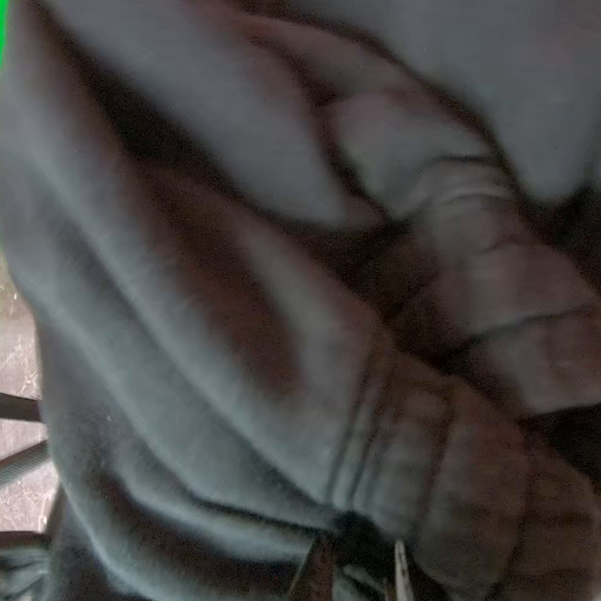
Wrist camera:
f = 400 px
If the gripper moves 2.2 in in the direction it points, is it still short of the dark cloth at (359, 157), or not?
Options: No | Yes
No
